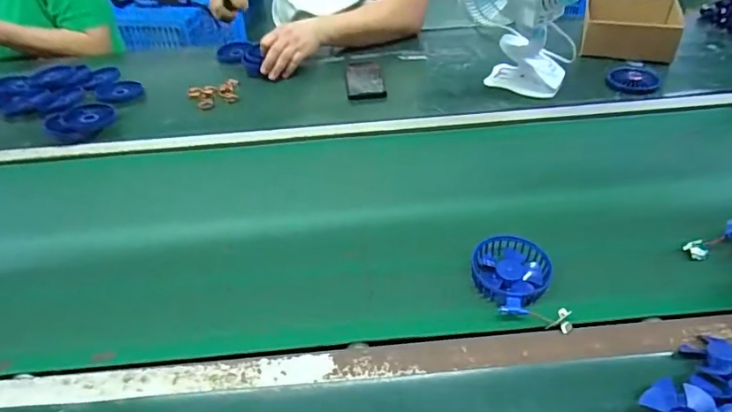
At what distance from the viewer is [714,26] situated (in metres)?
1.129

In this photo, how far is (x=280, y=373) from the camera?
0.505 m

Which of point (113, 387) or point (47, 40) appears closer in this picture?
point (113, 387)

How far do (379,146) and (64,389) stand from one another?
538mm

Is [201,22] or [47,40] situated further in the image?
[201,22]

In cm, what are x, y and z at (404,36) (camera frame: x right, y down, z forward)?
(8.5, -37.6, 109.4)

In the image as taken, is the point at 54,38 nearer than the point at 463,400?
No

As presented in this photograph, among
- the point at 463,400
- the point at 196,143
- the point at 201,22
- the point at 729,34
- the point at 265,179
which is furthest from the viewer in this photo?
the point at 201,22

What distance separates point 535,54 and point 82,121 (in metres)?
0.804

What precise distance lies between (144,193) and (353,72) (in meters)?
0.459

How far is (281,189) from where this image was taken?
2.482 ft

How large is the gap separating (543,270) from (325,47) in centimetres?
72.8

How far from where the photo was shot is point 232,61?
1054 millimetres

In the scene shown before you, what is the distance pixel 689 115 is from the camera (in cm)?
85.7

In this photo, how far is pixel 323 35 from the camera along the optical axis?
1.025 m

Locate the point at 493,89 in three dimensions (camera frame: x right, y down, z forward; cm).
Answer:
(24.0, -21.8, 92.5)

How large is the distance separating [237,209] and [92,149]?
299 millimetres

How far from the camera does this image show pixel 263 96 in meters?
0.941

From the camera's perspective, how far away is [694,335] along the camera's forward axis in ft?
1.710

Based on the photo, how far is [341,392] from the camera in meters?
0.488

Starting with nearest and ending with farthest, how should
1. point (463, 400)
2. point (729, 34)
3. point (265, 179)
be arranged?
point (463, 400) → point (265, 179) → point (729, 34)

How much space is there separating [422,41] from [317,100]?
1.083 ft

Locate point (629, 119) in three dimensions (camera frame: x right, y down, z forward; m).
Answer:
(0.462, -0.151, 0.862)
